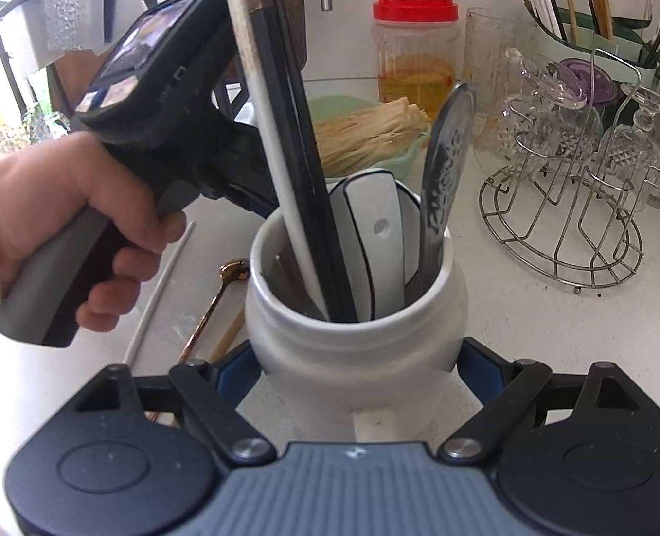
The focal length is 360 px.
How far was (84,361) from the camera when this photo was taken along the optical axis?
0.876 ft

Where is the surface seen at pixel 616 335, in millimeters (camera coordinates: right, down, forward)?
(230, 57, 218)

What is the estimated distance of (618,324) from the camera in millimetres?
224

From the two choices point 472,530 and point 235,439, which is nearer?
point 472,530

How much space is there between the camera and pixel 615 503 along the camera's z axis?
3.3cm

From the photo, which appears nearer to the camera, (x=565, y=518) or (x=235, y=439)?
(x=565, y=518)

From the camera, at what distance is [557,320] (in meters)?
0.240

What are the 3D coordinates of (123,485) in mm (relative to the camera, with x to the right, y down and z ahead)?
(-35, 36, 44)

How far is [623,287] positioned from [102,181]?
379 millimetres

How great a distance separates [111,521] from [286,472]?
0.100 feet

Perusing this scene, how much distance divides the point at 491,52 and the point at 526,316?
0.821 ft

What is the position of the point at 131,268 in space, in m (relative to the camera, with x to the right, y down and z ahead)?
(-0.092, 0.001, 0.147)

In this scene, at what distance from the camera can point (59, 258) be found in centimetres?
12.1

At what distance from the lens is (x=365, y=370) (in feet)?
0.287

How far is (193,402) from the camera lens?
0.070 metres

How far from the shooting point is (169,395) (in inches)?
3.19

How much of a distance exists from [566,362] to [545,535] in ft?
0.767

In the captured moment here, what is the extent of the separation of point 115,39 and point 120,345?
0.273 metres

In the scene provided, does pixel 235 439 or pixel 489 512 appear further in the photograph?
pixel 235 439

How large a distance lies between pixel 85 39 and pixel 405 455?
371mm

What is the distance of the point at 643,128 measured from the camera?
0.183m
